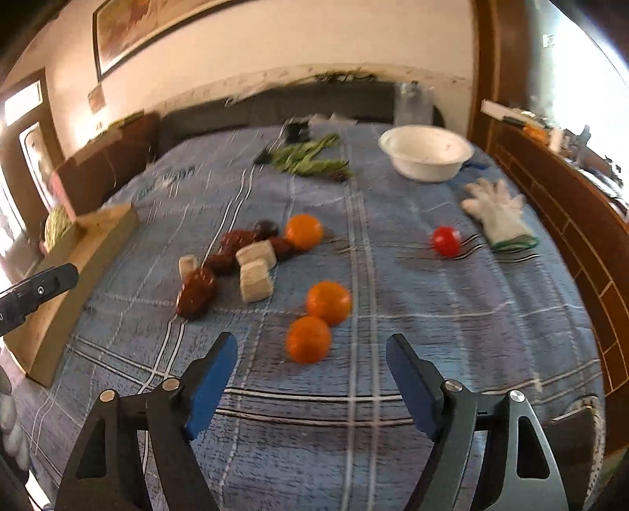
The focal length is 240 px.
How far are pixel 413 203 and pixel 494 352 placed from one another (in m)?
0.20

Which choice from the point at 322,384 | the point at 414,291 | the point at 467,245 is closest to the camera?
the point at 322,384

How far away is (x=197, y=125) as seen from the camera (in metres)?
1.21

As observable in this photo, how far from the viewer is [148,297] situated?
0.21m

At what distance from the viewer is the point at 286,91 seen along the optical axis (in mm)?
1053

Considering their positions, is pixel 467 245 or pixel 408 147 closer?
pixel 467 245

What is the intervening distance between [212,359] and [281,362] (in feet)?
0.26

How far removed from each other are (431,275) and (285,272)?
0.435 ft

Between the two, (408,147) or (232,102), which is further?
(232,102)

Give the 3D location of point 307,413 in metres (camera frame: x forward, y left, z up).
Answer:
(0.130, 0.002, -0.087)

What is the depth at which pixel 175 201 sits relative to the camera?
34.1 centimetres

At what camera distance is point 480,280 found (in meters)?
0.18

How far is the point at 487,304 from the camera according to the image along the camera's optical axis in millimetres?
164

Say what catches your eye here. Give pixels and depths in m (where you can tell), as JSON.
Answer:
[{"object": "white bowl", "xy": [426, 151], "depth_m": 0.347}, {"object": "white glove", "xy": [496, 210], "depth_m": 0.225}, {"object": "wooden ledge", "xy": [571, 203]}, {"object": "clear cup", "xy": [413, 102]}, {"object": "red tomato", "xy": [444, 241], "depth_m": 0.203}]

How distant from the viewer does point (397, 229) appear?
0.795 ft

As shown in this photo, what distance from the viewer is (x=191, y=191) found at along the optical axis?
35.6cm

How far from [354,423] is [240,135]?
27.40 inches

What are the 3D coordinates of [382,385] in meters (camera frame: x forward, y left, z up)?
(0.138, -0.046, -0.073)
